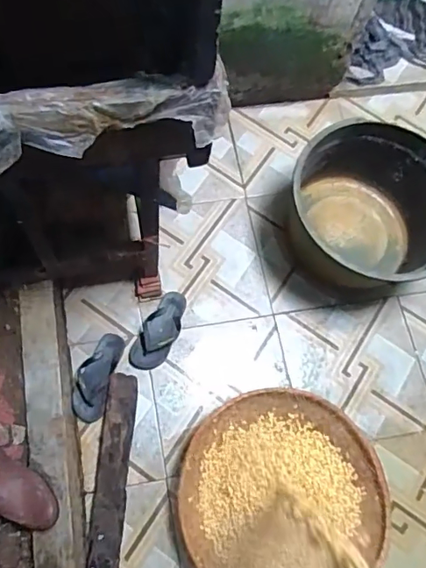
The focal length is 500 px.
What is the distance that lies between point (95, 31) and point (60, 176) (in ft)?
0.991

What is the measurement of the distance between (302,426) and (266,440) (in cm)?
10.8

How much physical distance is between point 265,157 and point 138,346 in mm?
779

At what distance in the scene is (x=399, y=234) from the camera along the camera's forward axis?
5.548 feet

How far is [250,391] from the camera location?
1436 millimetres

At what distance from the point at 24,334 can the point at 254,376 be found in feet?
2.183

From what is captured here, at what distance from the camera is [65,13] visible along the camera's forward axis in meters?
0.619

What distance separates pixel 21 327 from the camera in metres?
1.287

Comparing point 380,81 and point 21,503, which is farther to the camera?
point 380,81

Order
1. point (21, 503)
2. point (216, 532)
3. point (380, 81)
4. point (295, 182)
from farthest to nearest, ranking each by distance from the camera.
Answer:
point (380, 81), point (295, 182), point (216, 532), point (21, 503)

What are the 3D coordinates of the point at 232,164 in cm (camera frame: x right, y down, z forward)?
(5.7, -40.2, 167.7)

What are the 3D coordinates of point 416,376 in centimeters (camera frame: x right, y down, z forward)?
(59.4, 27.3, 155.7)

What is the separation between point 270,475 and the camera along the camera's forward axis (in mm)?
1336

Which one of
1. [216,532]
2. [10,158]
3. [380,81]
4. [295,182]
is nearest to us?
[10,158]

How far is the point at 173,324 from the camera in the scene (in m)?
1.484

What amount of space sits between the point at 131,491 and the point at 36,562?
28.3cm

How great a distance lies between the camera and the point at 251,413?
141.7 centimetres

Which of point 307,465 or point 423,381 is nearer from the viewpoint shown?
point 307,465

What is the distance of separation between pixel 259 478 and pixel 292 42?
1.257 metres

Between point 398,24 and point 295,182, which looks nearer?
point 295,182

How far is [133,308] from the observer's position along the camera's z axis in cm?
148.9

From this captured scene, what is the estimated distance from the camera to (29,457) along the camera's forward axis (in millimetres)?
1183

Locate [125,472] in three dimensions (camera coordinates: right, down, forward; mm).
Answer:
(-239, 499, 1323)
